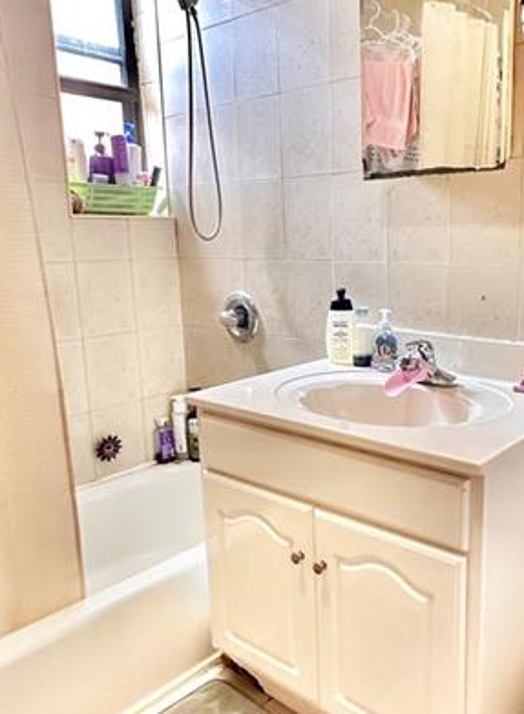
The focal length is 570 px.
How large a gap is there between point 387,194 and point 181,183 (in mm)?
887

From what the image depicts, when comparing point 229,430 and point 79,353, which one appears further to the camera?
point 79,353

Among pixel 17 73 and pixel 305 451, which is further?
pixel 17 73

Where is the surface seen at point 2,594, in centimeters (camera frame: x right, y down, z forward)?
(-55, 49, 142)

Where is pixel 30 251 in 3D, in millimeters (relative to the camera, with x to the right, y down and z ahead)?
(-489, -242, 1272)

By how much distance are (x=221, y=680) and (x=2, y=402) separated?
914 millimetres

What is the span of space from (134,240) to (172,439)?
746mm

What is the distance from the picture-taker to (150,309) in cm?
213

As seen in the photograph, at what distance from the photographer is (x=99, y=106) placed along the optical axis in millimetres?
2037

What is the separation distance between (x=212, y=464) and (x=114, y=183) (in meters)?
1.06

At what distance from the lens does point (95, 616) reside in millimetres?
1450

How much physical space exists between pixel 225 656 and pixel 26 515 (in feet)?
2.19

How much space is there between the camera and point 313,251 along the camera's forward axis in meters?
1.68

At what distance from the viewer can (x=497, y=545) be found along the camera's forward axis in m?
1.00

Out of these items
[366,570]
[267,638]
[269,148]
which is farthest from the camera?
[269,148]

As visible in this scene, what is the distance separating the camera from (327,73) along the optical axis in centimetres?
149

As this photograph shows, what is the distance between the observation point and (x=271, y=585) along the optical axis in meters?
1.37

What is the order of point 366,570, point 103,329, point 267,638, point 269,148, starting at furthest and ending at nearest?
point 103,329 > point 269,148 > point 267,638 > point 366,570

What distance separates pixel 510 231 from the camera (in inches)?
49.5

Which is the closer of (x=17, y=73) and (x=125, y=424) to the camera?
(x=17, y=73)

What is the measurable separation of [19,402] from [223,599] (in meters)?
0.67

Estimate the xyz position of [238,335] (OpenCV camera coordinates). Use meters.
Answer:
(-0.07, -0.09, 1.98)

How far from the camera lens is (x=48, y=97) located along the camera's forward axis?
171 cm
